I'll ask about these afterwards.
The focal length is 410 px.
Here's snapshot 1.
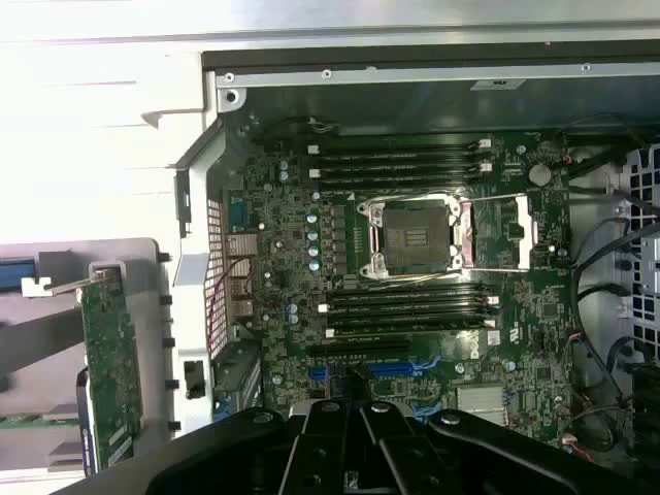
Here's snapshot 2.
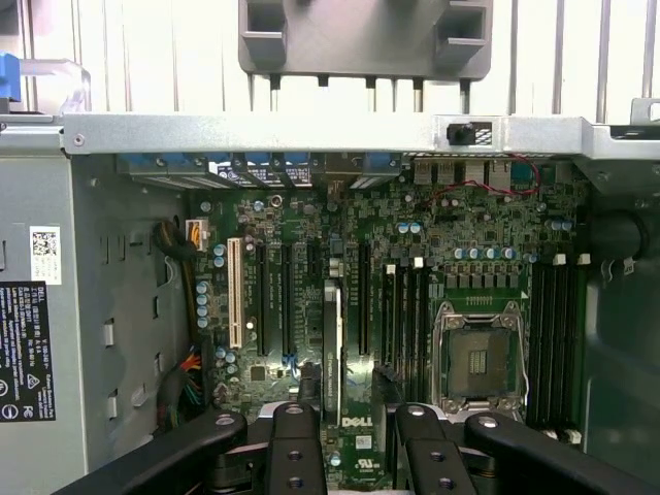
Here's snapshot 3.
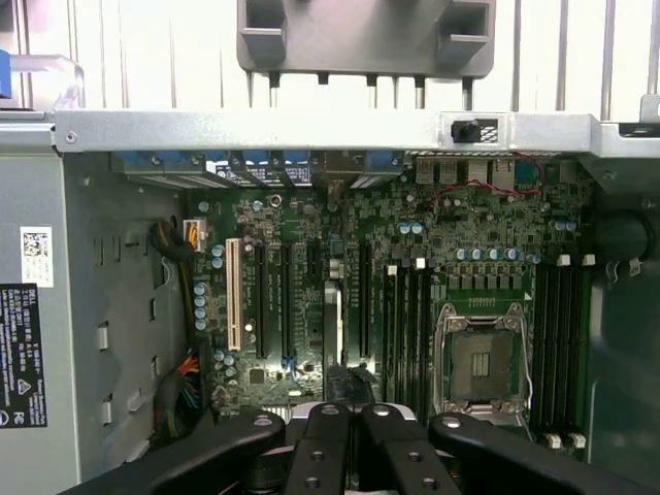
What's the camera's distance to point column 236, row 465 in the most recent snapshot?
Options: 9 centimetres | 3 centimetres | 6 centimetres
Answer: 9 centimetres
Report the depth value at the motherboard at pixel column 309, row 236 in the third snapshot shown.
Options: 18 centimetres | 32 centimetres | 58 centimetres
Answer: 32 centimetres
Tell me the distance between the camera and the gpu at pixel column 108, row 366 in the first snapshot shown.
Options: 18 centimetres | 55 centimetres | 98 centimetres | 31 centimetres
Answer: 31 centimetres
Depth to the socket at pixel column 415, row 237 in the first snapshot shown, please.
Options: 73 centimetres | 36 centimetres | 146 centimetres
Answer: 36 centimetres
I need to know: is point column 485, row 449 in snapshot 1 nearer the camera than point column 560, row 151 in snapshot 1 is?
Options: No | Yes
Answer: Yes
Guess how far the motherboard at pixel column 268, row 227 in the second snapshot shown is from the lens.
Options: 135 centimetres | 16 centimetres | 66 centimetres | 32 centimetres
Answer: 32 centimetres
